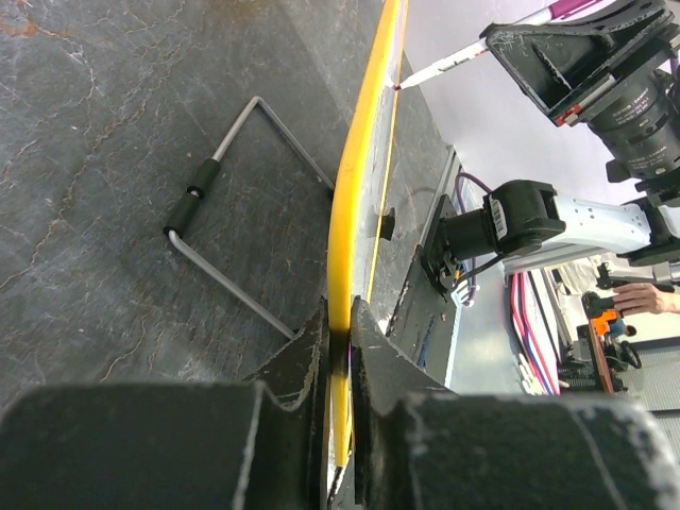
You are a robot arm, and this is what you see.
For my depth test, please say which of the spot at column 457, row 208 and the spot at column 206, row 124 is the farther object.
A: the spot at column 457, row 208
B: the spot at column 206, row 124
A
In this photo, does the spot at column 372, row 103 lie less than 7 centimetres from the point the shot was taken from?
A: Yes
B: No
B
Depth of the spot at column 502, row 248 from the viewer?
A: 12.9 centimetres
B: 25.9 centimetres
C: 52.2 centimetres
D: 6.4 centimetres
C
Nearer to camera: the spot at column 78, row 129, or the spot at column 329, row 58?
A: the spot at column 78, row 129
B: the spot at column 329, row 58
A
Say the depth of the spot at column 550, row 157.
A: 47.4 centimetres
B: 29.0 centimetres
C: 77.5 centimetres
D: 126.8 centimetres
C
Can you estimate how far the spot at column 372, row 103 is from the spot at column 329, row 58?
A: 36.3 centimetres
B: 61.0 centimetres
A
